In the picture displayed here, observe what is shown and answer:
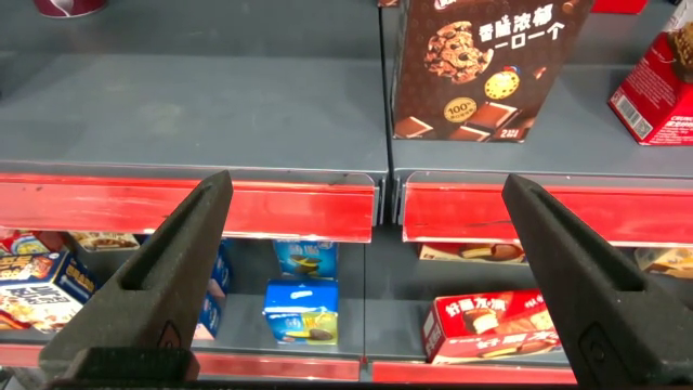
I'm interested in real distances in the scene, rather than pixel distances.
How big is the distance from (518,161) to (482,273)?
0.406m

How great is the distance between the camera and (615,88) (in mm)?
275

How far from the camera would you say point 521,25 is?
17.8 centimetres

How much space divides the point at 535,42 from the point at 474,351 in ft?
1.320

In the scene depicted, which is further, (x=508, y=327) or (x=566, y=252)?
(x=508, y=327)

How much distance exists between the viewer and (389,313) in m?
0.548

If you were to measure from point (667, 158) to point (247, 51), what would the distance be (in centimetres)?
32.2

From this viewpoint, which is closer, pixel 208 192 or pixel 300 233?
pixel 208 192

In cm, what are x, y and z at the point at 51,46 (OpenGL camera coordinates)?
(-26.9, 13.6, -32.5)

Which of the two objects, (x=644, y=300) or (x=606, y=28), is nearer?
(x=644, y=300)

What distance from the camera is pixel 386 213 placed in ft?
0.779

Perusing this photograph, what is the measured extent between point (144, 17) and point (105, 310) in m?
0.379

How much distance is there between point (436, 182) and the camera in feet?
0.715

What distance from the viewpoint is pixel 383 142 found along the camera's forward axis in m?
0.239

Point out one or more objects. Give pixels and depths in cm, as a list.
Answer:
- brown cookie box (475, 65): 19.5 cm
- red price strip (292, 206): 22.3 cm

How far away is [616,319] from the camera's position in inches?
2.85

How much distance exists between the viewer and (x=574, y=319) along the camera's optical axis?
0.282 feet

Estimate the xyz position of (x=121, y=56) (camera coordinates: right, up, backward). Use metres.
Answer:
(-0.195, 0.120, -0.309)
